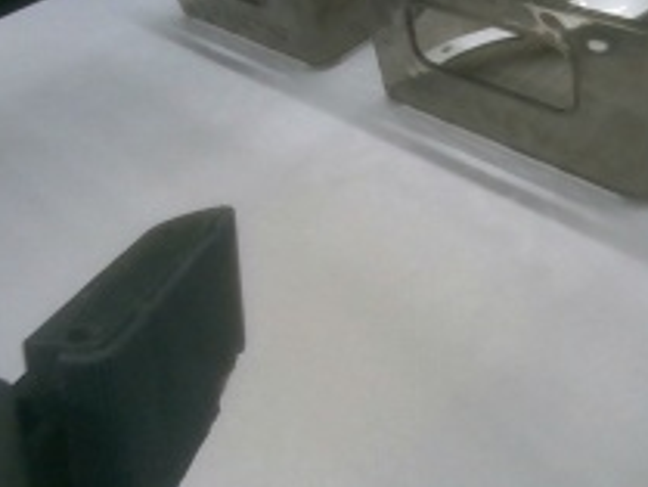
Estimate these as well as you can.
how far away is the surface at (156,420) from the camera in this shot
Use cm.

Maybe 7.3 centimetres.

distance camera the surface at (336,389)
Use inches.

About 8.8 inches from the camera.

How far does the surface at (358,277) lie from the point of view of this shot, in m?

I'd estimate 0.254 metres.

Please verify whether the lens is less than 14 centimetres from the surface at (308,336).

No.

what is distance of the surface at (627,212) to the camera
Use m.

0.241 metres.

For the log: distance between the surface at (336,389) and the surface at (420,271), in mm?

Approximately 54 millimetres.

